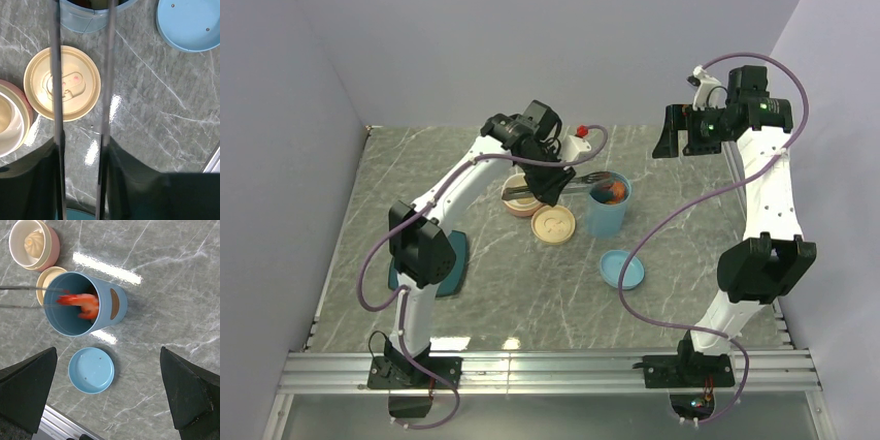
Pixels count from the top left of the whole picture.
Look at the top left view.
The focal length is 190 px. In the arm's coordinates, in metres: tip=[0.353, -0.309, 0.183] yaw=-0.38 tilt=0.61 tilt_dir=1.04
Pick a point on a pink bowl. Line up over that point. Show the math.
Pink bowl: pixel (23, 101)
Spot straight below the gripper: (78, 98)
Offset right in the image ≈ -0.081 m
Offset up in the image ≈ 0.001 m
Image right, in the arm's axes = (cos(yaw), sin(yaw)) = (cos(-0.38), sin(-0.38)) = (0.929, -0.371)
Image up, in the arm's axes = (-sin(yaw), cos(yaw)) = (0.371, 0.929)
Move = offset right × image right + offset up × image up = -0.081 × (0.929, -0.371) + 0.001 × (0.371, 0.929) = (-0.075, 0.031) m
New position = tip + move = (0.353, -0.309) + (-0.075, 0.031) = (0.278, -0.278) m
Length of the move = √((-0.075)² + 0.031²) = 0.081 m
Already lined up (within 0.02 m)? 0.081 ≥ 0.02, so no
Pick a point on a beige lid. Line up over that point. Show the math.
Beige lid: pixel (64, 81)
Spot straight below the gripper: (78, 98)
Offset right in the image ≈ -0.023 m
Offset up in the image ≈ 0.025 m
Image right, in the arm's axes = (cos(yaw), sin(yaw)) = (cos(-0.38), sin(-0.38)) = (0.929, -0.371)
Image up, in the arm's axes = (-sin(yaw), cos(yaw)) = (0.371, 0.929)
Move = offset right × image right + offset up × image up = -0.023 × (0.929, -0.371) + 0.025 × (0.371, 0.929) = (-0.012, 0.032) m
New position = tip + move = (0.353, -0.309) + (-0.012, 0.032) = (0.341, -0.277) m
Length of the move = √((-0.012)² + 0.032²) = 0.034 m
Already lined up (within 0.02 m)? 0.034 ≥ 0.02, so no
